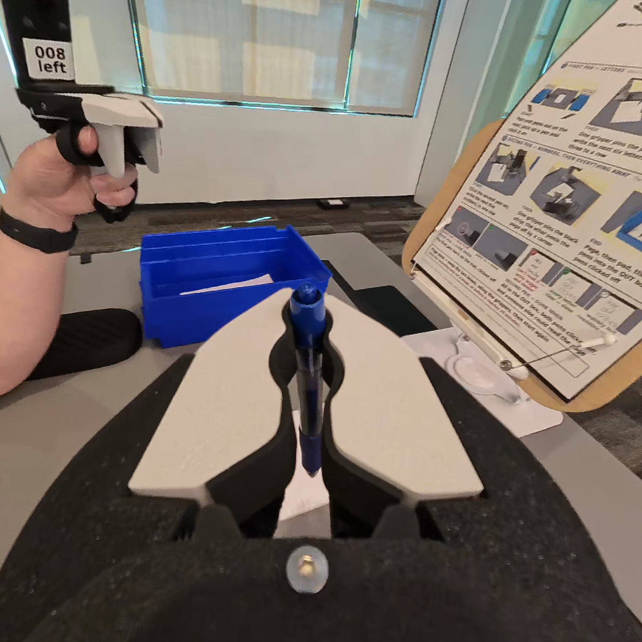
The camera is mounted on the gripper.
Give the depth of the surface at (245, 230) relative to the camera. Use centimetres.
About 68.4 centimetres.
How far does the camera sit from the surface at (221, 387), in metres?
Approximately 0.082 metres.
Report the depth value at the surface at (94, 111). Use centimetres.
The camera is 26.0 centimetres from the surface at (94, 111).
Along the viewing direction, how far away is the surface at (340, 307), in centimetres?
That's 11.5 centimetres.
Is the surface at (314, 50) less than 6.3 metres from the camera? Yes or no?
yes
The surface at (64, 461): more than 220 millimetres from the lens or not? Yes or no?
yes
